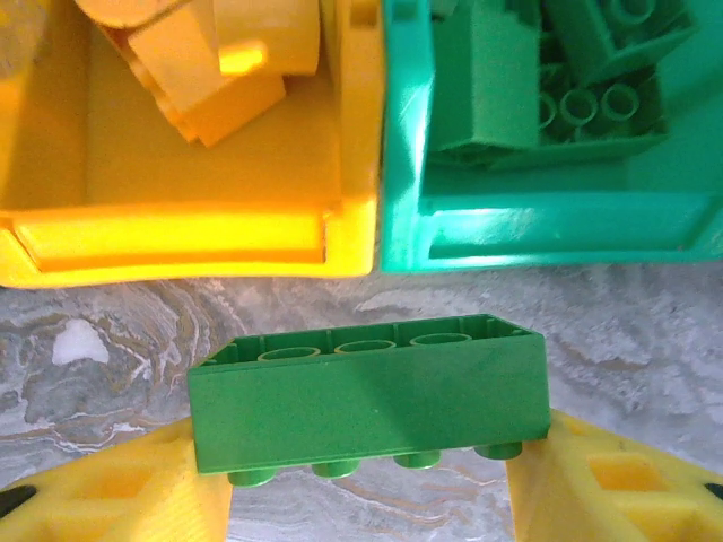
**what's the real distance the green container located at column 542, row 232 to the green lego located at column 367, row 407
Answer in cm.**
8.7cm.

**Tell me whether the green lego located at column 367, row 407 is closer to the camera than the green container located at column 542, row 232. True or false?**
True.

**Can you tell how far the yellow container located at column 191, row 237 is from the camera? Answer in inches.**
5.2in.

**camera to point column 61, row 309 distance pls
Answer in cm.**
17.1cm.

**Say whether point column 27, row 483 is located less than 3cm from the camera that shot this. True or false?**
False.

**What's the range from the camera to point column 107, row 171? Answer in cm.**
17.1cm.

